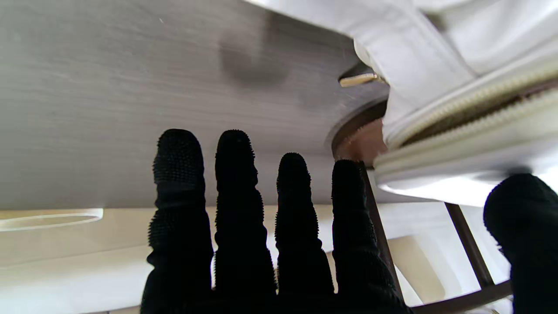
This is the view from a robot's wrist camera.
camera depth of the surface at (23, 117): 0.153 metres.
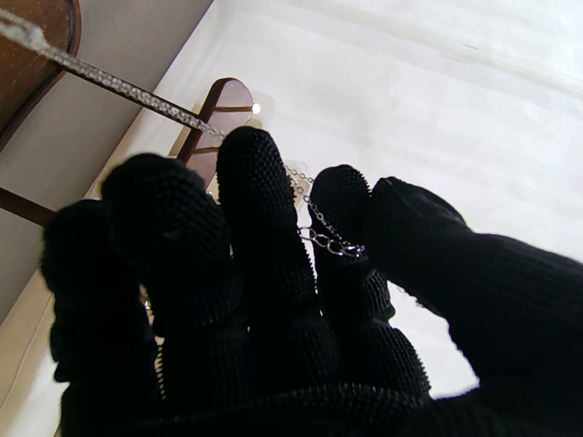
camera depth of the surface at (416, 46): 0.578 metres.
